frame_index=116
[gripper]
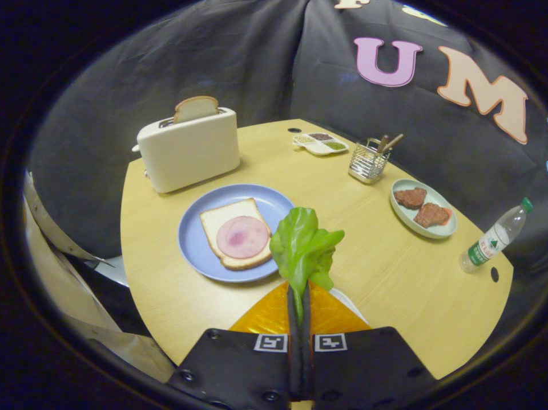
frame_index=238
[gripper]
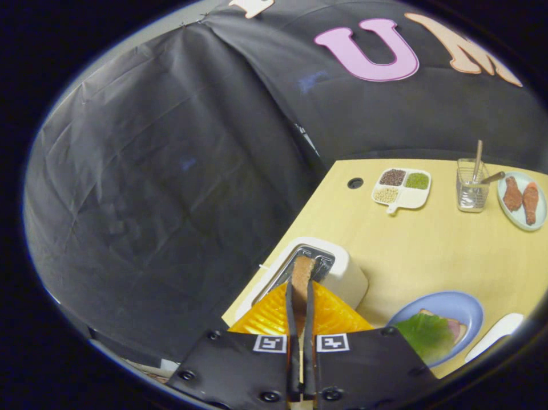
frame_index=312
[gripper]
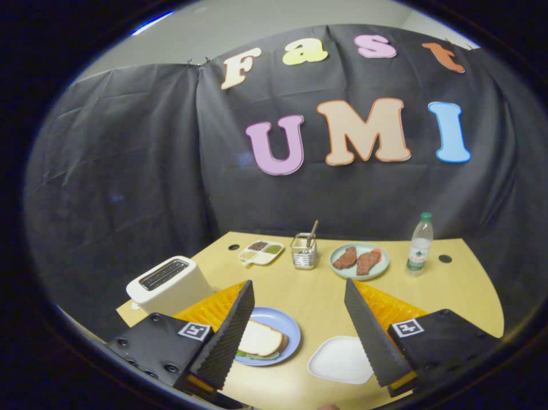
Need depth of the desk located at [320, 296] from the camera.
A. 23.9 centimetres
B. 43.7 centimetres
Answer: B
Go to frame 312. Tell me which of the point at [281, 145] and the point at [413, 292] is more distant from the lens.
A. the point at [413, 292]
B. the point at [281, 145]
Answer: B
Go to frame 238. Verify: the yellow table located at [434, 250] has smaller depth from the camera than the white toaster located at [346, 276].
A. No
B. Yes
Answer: A
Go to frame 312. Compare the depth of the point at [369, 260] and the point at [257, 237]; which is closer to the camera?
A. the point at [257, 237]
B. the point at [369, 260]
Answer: B
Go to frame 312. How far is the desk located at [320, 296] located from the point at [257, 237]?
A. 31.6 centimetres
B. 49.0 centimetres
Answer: B
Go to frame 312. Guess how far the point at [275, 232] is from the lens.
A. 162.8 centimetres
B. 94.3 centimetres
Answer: B
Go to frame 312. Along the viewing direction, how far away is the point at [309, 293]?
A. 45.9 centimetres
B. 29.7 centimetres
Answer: A
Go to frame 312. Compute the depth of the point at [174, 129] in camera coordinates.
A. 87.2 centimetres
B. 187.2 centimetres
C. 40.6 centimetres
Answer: A
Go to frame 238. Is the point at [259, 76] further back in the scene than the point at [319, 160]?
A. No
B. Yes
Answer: A
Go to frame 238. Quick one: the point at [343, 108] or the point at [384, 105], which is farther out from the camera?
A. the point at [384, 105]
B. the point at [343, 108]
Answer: B
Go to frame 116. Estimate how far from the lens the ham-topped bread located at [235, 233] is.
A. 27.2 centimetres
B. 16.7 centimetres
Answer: A
